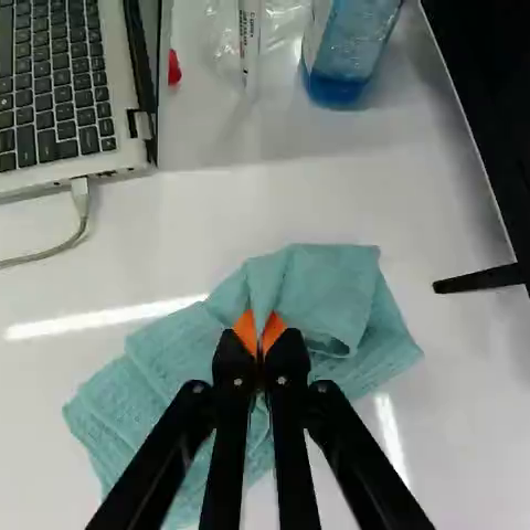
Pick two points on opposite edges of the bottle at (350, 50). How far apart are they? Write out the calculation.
Real size ≈ 7.1 cm
Edge pixels: (302, 37), (380, 58)
Apparent size = √((380 − 302)² + (58 − 37)²) = 81 px
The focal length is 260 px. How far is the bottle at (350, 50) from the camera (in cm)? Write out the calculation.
Depth = focal length × real size ÷ apparent size = 260 × 7.1 ÷ 81 = 22.8 cm
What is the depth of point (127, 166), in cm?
22.6
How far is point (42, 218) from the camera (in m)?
0.228
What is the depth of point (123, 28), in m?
0.251
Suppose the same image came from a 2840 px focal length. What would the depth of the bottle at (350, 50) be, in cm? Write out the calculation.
Depth = focal length × real size ÷ apparent size = 2840 × 7.1 ÷ 81 = 248.9 cm
